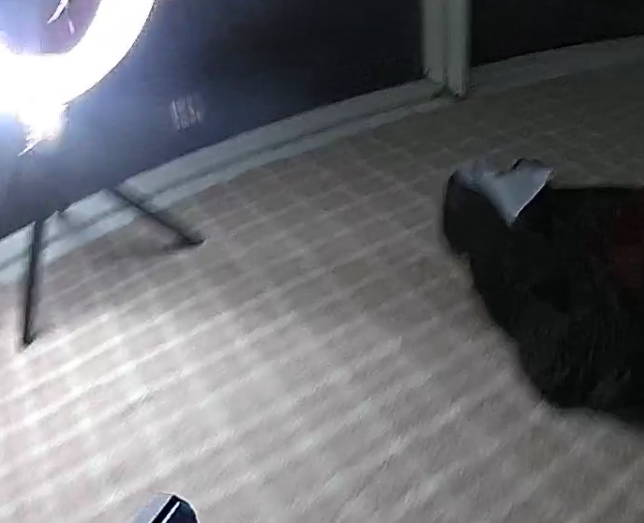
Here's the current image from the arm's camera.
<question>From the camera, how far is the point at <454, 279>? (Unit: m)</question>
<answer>About 0.49 m.</answer>
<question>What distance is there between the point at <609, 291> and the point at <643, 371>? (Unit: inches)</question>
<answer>Straight line: 3 in.</answer>
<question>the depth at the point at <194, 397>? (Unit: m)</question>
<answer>Roughly 0.43 m.</answer>
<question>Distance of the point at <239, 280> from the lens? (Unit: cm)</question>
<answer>The point at <239, 280> sits about 53 cm away.</answer>
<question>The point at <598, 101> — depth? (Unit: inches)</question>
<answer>Around 31 in.</answer>
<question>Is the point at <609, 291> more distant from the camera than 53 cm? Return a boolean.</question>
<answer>false</answer>
